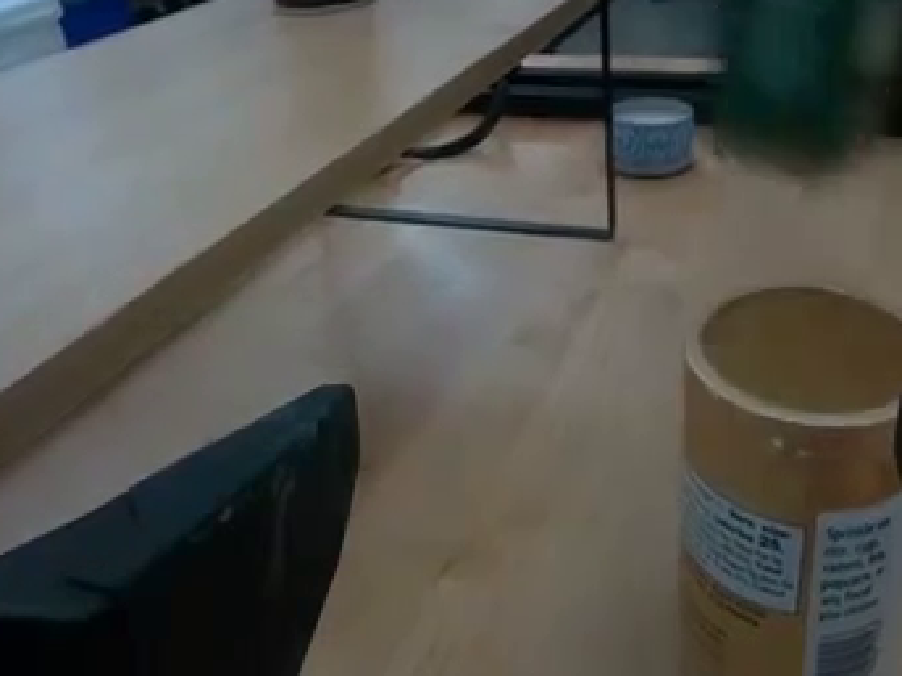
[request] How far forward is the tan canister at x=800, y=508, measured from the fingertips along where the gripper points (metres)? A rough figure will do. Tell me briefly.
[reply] Close to 0.06 m.
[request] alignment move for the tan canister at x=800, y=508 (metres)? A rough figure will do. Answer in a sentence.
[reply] Move the gripper 0.04 m right and 0.06 m down.
